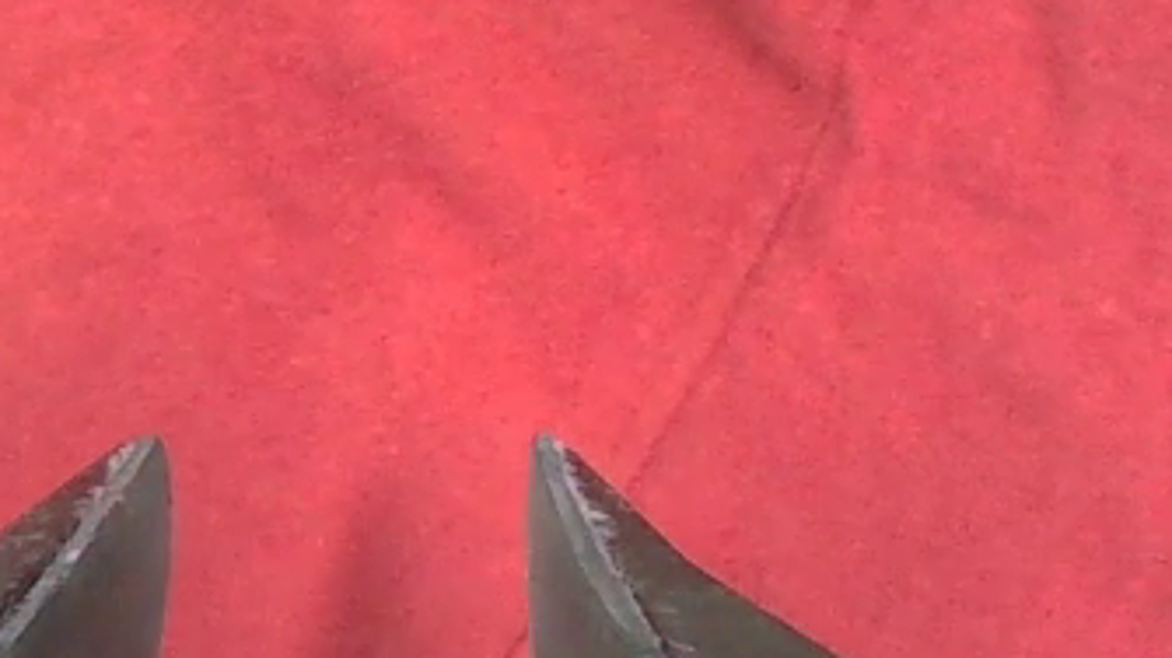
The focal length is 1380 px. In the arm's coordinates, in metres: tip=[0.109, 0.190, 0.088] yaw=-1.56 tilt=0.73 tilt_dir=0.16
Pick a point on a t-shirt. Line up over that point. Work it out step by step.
T-shirt: at (365, 96)
Where the gripper would land: (420, 354)
Gap right in the image ~ -0.008 m
Gap up in the image ~ 0.041 m
Image right, in the arm's axes = (cos(yaw), sin(yaw)) = (cos(-1.56), sin(-1.56)) = (0.011, -1.000)
Image up, in the arm's axes = (-sin(yaw), cos(yaw)) = (1.000, 0.011)
Move = gap right * image right + gap up * image up = -0.008 * (0.011, -1.000) + 0.041 * (1.000, 0.011) = (0.041, 0.008) m
New position = tip + move = (0.109, 0.190) + (0.041, 0.008) = (0.150, 0.198) m
Distance to move = sqrt(0.041**2 + 0.008**2) = 0.042 m
Lined up before the move (within 0.02 m)? 0.042 >= 0.02, so no
